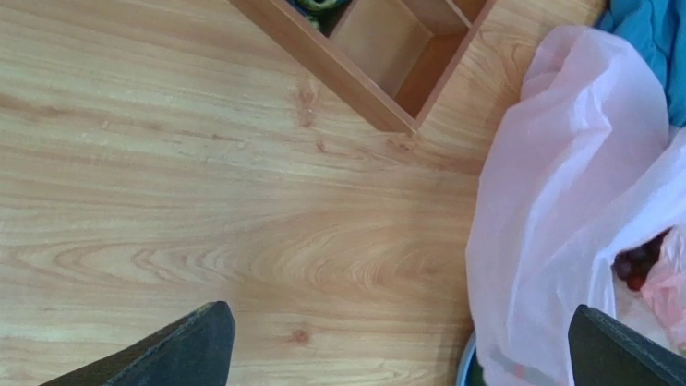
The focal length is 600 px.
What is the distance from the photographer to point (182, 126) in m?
0.392

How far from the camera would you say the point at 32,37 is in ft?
1.145

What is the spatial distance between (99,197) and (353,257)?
0.603 feet

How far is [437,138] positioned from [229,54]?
0.588 ft

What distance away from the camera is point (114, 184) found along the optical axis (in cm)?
37.6

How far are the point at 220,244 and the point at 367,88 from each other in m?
0.143

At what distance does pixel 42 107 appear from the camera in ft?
1.162

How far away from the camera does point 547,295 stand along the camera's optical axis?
396 millimetres

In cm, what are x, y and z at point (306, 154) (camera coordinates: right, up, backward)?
(-2.4, 2.7, -43.6)

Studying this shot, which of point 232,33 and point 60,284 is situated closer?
point 60,284

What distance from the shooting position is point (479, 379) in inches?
19.58

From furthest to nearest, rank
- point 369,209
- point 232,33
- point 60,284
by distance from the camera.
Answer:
point 369,209
point 232,33
point 60,284

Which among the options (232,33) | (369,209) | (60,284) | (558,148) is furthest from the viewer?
(369,209)

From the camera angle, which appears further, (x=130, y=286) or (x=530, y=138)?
(x=530, y=138)

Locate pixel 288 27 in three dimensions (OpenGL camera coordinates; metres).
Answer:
(-0.032, 0.100, -0.381)

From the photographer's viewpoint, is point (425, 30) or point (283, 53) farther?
point (425, 30)

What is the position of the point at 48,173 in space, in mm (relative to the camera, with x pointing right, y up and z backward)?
(-166, 10, -359)

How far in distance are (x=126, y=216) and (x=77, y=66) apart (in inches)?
3.53

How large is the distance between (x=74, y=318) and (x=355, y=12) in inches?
10.81

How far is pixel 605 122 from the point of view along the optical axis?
0.442 metres

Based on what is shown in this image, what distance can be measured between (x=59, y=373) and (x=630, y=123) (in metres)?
0.451

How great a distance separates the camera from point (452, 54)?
1.427 feet

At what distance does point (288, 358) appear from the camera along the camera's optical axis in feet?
1.461
